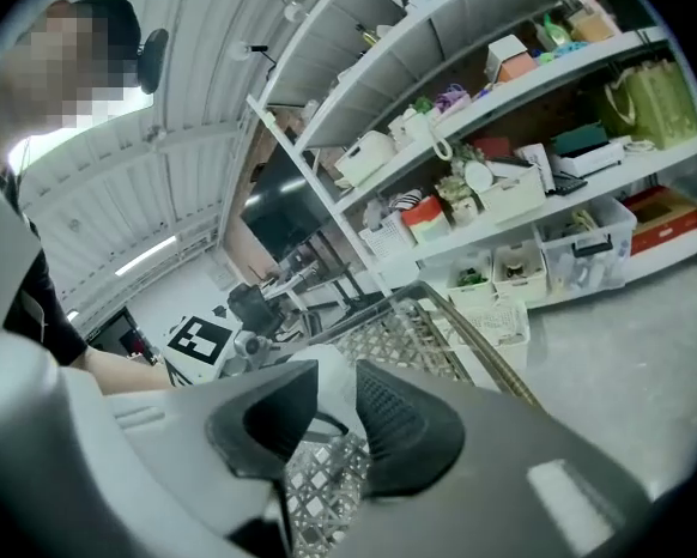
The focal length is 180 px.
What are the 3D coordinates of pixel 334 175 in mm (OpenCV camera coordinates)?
(-121, -973, 1541)

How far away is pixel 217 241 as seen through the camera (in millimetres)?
3866

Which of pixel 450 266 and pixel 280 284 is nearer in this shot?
pixel 450 266

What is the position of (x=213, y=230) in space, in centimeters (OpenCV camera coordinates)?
(-324.6, -115.9, 361.0)

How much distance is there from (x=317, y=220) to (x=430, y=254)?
891 mm

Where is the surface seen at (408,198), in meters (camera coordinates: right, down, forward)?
(0.320, -0.419, 0.872)

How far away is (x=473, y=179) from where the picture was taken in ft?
1.761

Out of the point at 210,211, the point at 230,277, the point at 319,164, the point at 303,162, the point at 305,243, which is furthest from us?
the point at 230,277

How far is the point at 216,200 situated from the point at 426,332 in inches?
164.27

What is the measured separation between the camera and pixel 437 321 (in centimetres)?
35.9

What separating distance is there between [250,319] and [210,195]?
2493mm

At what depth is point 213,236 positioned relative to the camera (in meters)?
3.831

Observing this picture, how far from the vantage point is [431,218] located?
2.460 ft

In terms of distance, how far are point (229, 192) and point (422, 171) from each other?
288.3 cm

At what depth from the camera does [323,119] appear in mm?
693

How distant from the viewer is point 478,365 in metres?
0.229

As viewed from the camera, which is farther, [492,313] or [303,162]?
[303,162]

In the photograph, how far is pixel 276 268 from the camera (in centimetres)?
317.6

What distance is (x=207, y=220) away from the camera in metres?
3.156

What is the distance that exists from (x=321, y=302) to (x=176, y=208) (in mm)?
3005

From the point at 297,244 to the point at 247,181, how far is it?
1600mm

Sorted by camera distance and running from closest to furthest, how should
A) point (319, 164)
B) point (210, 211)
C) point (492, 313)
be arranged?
1. point (492, 313)
2. point (319, 164)
3. point (210, 211)

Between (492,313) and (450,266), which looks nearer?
(492,313)
